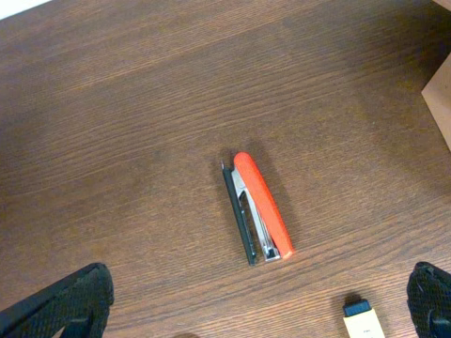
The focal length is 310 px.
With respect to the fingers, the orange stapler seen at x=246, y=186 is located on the left.
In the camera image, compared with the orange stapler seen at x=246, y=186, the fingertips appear lower.
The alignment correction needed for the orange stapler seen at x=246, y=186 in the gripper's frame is 1.4 cm to the left and 6.2 cm down.
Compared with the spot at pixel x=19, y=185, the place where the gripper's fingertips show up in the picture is lower.
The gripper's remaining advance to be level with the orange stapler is 17.0 cm.
